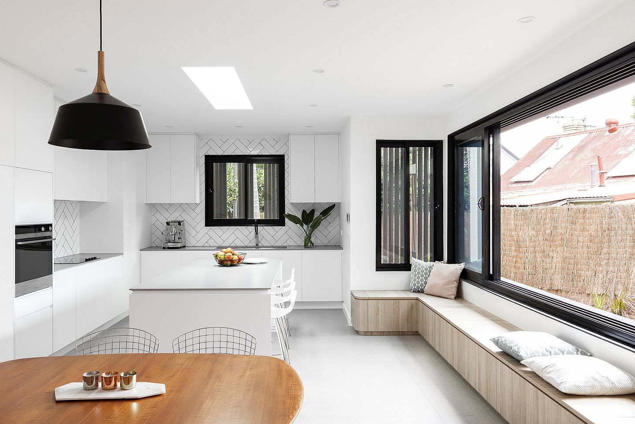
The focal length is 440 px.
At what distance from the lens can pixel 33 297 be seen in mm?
3663

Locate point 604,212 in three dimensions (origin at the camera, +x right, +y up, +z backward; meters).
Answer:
(1.83, 0.00, -2.85)

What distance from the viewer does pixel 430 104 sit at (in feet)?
15.8

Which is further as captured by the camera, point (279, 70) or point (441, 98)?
point (441, 98)

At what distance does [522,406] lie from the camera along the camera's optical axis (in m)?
2.60

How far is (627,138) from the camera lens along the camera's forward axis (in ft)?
8.77

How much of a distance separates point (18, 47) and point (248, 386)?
283 cm

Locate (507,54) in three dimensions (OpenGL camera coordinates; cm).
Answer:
(140, 115, -327)

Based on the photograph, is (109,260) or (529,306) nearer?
(529,306)

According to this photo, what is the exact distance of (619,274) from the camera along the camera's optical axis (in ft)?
8.88

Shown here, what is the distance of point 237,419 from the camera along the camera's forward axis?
1.54 metres

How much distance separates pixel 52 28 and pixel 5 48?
63 centimetres

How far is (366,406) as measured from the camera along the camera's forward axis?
10.6ft

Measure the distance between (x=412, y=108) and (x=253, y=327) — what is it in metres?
3.02

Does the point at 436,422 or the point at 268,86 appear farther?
the point at 268,86

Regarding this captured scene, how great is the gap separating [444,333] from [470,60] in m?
2.34

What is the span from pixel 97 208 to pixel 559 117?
5.28m

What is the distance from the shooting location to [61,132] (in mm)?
1778

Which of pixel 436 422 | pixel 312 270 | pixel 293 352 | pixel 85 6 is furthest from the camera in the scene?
pixel 312 270

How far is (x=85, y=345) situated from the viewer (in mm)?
4736

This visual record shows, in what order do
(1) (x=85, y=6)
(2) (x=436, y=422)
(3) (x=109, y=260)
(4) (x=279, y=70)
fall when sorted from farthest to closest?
(3) (x=109, y=260) → (4) (x=279, y=70) → (2) (x=436, y=422) → (1) (x=85, y=6)

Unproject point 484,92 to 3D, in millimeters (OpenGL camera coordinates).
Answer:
(1595, 1143, -4259)

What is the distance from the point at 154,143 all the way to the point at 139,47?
354 cm
